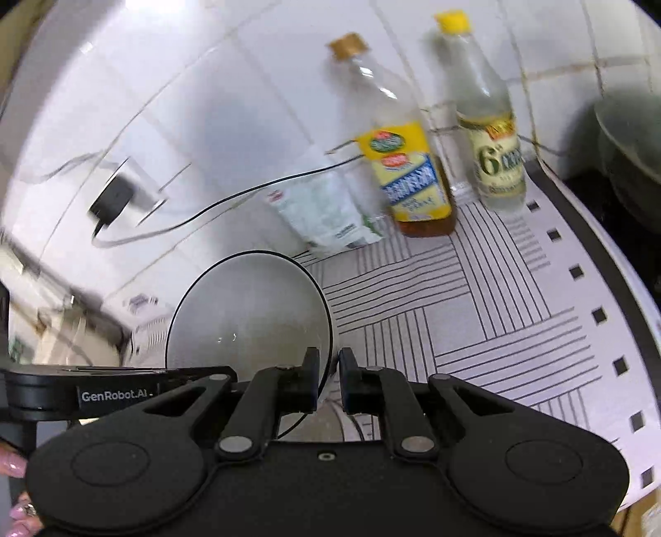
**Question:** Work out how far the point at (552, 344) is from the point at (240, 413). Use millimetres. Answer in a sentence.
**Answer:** In the real scene, the point at (552, 344) and the point at (240, 413) are separated by 270 millimetres, point to point.

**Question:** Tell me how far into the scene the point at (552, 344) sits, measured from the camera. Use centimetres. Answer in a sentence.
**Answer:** In camera coordinates, the point at (552, 344) has a depth of 21.7 centimetres.

